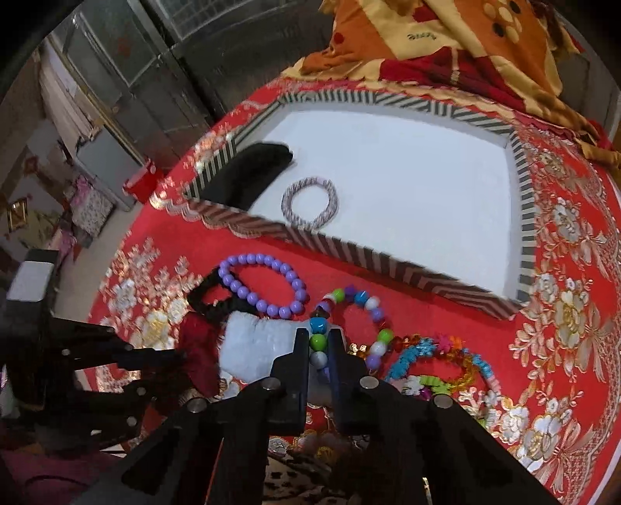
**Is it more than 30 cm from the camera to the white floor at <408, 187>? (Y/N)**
N

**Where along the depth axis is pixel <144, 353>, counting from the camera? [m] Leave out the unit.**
0.156

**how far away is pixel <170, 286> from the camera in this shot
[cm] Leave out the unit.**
23.1

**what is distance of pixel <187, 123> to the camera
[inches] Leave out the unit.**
41.7

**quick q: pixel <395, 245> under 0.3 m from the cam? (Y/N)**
Y

